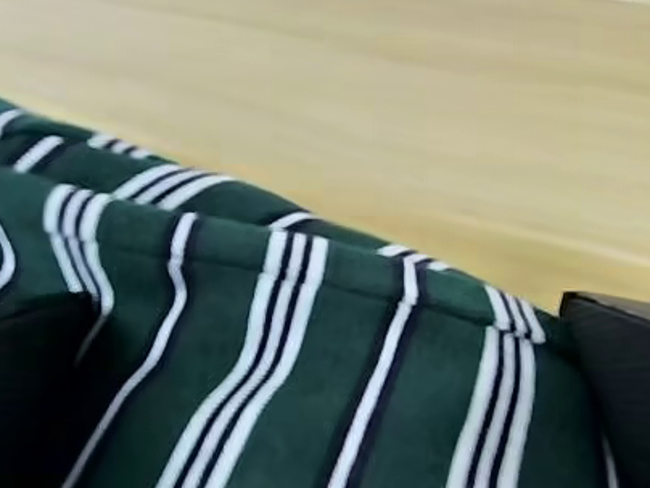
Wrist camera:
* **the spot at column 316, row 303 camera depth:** 8.9 centimetres
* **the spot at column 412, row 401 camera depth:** 8.0 centimetres
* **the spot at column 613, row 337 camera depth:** 7.8 centimetres
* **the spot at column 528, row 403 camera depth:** 8.2 centimetres
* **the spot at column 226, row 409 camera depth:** 7.9 centimetres
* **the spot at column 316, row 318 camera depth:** 8.7 centimetres
